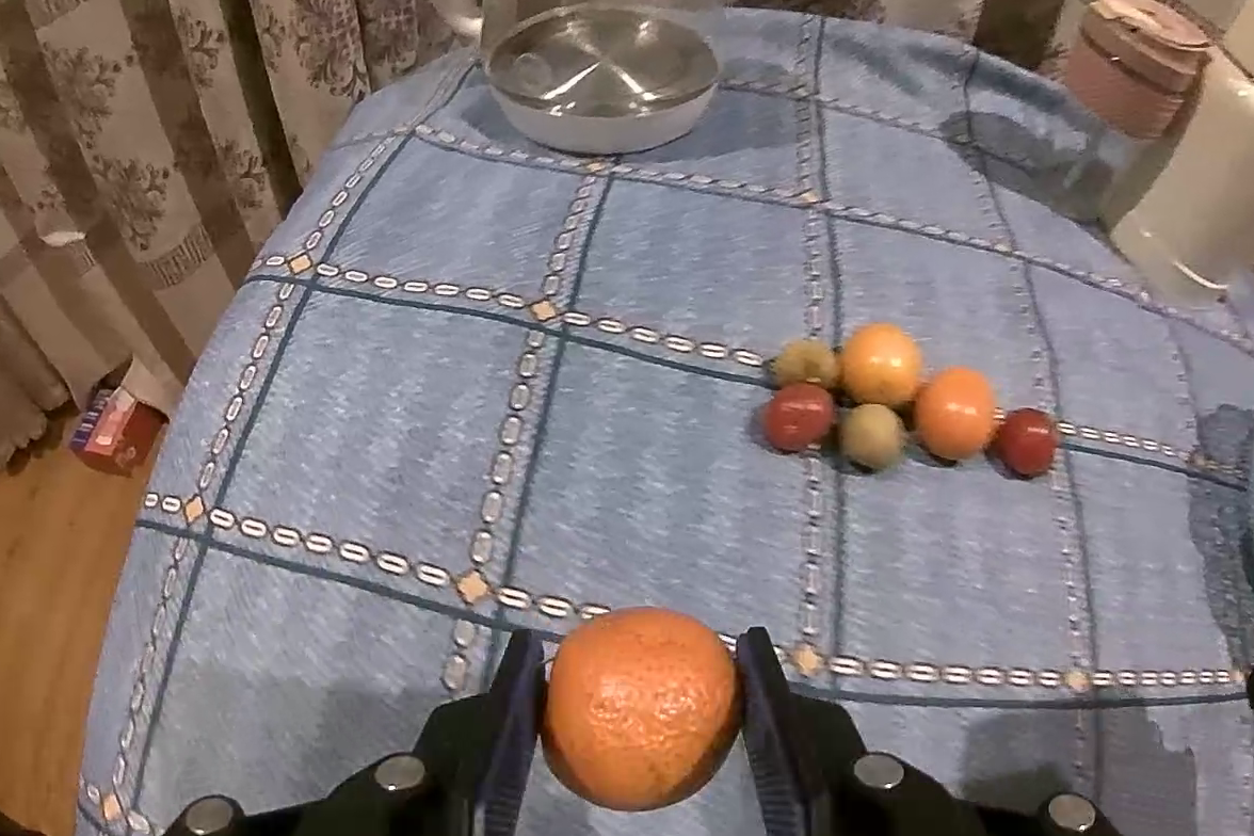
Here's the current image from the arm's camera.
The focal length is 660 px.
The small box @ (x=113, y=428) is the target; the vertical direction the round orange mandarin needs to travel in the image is up.
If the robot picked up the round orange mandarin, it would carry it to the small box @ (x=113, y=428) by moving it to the left in the frame.
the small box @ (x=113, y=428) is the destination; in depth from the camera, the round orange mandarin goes farther
